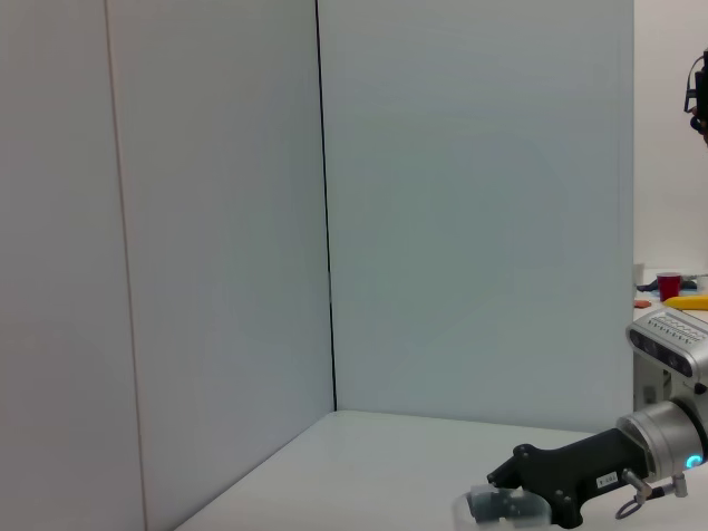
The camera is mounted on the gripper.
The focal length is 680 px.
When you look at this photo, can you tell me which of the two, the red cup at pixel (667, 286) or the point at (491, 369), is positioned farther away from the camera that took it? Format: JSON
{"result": "red cup at pixel (667, 286)"}
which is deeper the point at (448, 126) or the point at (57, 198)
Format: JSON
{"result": "point at (448, 126)"}
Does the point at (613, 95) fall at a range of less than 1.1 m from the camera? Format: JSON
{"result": true}
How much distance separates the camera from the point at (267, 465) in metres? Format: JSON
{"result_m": 0.791}
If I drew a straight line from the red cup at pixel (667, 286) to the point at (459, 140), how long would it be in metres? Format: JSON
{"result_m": 1.487}
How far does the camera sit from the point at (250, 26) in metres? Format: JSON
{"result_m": 0.753}
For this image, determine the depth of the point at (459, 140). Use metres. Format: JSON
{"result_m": 0.859}
